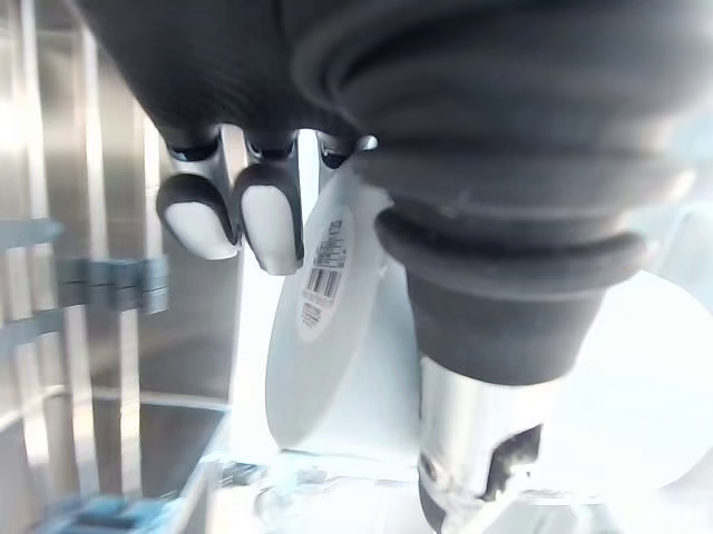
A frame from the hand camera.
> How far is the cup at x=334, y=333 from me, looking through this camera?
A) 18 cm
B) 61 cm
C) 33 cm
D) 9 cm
D
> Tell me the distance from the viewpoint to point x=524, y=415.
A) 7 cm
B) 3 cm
A
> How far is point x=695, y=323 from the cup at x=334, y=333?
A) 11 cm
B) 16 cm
A
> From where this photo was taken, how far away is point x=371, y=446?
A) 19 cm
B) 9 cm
B
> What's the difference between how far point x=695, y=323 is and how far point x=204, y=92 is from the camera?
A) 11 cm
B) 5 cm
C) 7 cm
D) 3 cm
D
